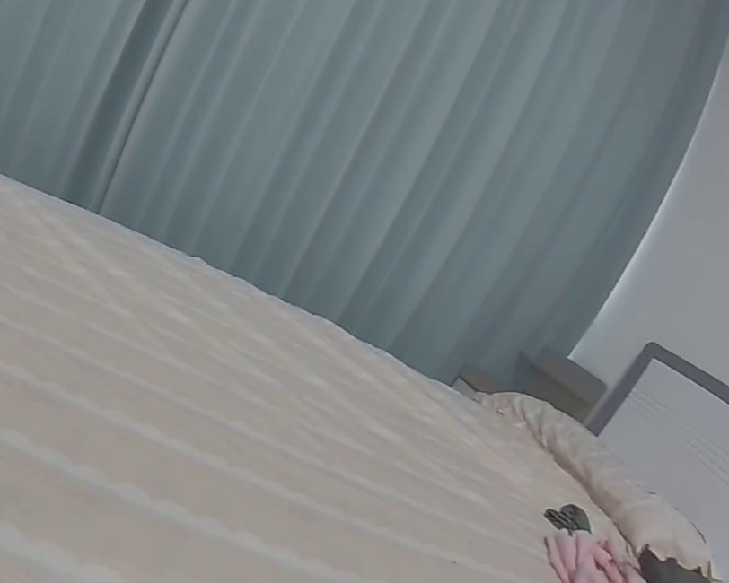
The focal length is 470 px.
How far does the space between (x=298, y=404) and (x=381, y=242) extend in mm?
962

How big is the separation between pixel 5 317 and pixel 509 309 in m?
1.641

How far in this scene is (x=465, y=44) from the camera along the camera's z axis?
1415mm

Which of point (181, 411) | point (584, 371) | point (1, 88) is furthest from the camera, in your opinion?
point (584, 371)

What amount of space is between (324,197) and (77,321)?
1028 millimetres

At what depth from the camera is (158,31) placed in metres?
1.143

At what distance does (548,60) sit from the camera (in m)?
1.505

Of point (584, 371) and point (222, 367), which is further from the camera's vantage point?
point (584, 371)

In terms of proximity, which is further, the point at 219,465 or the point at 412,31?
the point at 412,31

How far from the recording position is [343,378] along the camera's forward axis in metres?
0.786

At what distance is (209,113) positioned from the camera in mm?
1237

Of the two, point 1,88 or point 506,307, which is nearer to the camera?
point 1,88

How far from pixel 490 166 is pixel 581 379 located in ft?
2.610

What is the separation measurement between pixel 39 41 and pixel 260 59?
61.6 centimetres

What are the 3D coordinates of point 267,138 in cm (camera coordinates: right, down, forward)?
(-25.2, -43.6, 130.3)

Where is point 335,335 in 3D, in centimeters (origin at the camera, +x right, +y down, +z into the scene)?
(-6.4, 9.7, 107.7)

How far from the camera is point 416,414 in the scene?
83.9cm

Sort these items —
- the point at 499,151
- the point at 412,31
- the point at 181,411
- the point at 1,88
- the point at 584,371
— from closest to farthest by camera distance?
the point at 181,411 → the point at 1,88 → the point at 412,31 → the point at 499,151 → the point at 584,371

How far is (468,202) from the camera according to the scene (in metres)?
1.531

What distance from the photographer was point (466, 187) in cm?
151.6

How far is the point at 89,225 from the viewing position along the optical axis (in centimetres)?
82.4

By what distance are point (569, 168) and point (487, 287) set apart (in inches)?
20.37

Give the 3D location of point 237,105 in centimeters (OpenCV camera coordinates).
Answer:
(-32.1, -52.8, 125.8)
